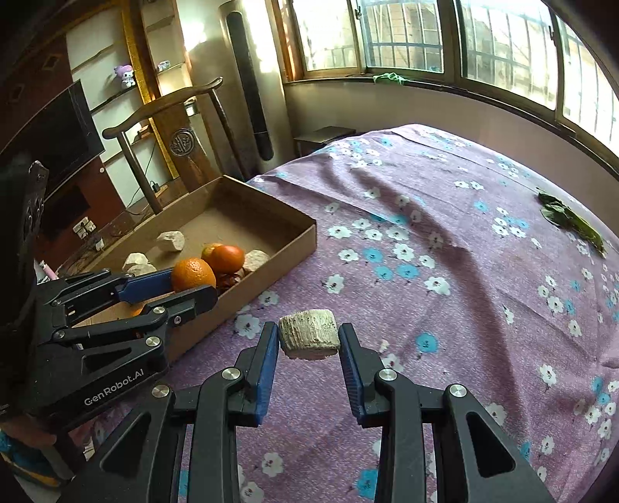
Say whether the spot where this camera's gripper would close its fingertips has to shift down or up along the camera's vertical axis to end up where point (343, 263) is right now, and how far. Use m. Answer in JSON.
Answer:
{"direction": "up", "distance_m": 0.040}

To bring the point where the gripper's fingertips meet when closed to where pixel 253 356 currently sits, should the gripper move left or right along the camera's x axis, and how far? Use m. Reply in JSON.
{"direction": "left", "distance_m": 0.022}

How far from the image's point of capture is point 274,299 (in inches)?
9.04

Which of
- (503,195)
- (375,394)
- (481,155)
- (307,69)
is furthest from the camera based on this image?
(307,69)

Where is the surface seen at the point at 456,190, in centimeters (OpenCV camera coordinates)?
(24.4, -12.4, 31.4)

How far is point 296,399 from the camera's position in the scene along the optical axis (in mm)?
161

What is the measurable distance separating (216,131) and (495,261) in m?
2.072

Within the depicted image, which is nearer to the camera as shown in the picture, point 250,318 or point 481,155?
point 250,318

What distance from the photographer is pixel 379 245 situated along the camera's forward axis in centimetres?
25.9

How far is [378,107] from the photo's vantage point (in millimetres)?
1185

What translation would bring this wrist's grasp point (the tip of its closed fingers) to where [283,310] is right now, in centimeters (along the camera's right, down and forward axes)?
(-2.2, 0.4, 9.0)

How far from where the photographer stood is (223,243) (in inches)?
11.27

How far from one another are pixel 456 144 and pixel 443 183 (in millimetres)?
248

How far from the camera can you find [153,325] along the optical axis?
0.101 metres

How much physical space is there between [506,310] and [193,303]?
0.272 m

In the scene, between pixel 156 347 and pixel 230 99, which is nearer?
pixel 156 347

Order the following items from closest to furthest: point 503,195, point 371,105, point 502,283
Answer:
point 502,283, point 503,195, point 371,105

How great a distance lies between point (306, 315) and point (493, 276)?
0.222 meters

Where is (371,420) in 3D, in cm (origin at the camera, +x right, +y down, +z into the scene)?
(2.2, 5.2, 6.6)

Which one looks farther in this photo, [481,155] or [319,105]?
[319,105]

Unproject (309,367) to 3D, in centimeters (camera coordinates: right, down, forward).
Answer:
(0.3, 8.0, 17.7)

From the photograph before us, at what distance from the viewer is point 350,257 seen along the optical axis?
0.831 ft

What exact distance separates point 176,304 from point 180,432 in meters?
0.085

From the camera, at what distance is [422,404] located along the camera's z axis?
0.066 meters

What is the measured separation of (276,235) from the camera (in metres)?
0.280

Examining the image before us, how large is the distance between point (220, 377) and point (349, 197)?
30.7 centimetres

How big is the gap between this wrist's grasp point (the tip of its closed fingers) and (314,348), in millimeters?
21
